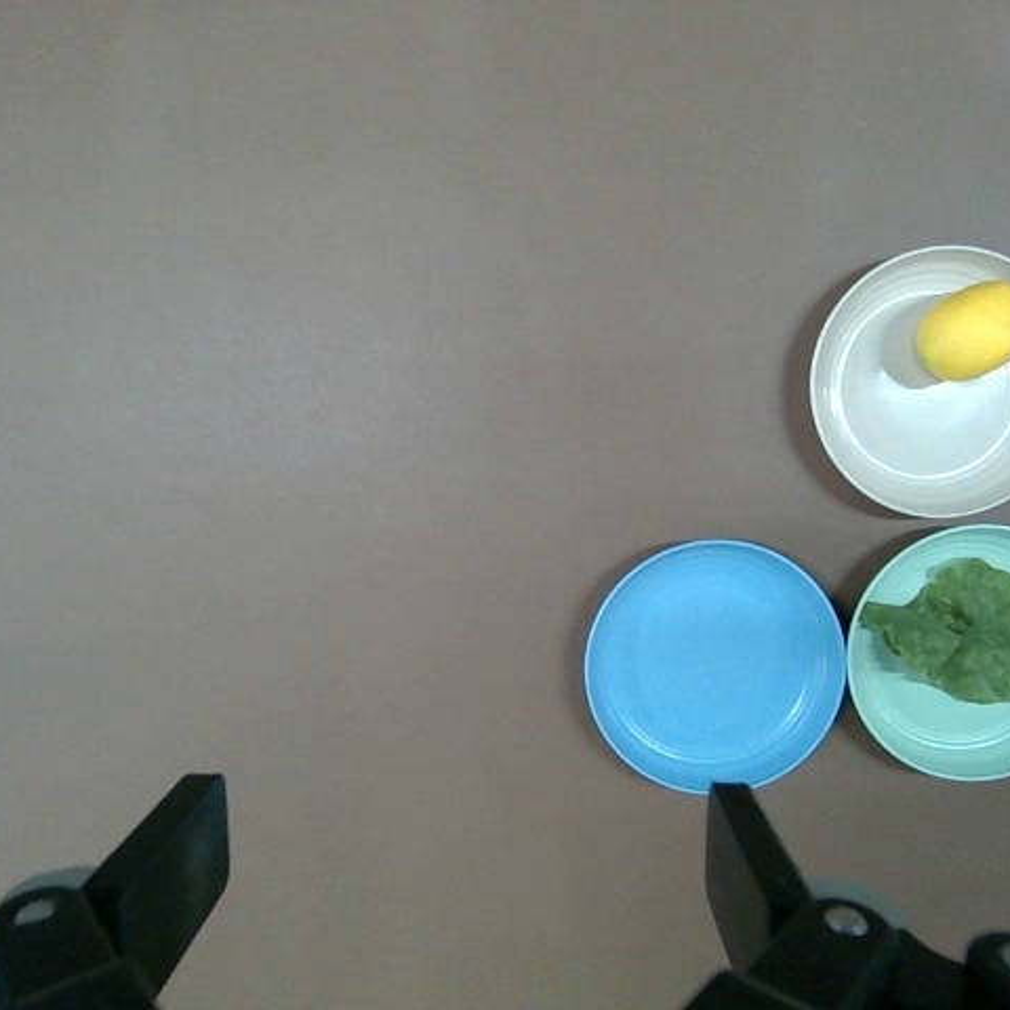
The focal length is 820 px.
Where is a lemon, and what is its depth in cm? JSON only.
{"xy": [983, 325], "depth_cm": 54.8}
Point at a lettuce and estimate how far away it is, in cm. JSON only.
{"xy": [973, 632], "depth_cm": 61.8}
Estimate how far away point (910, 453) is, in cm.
61.5
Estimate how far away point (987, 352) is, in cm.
55.4
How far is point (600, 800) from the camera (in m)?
0.656
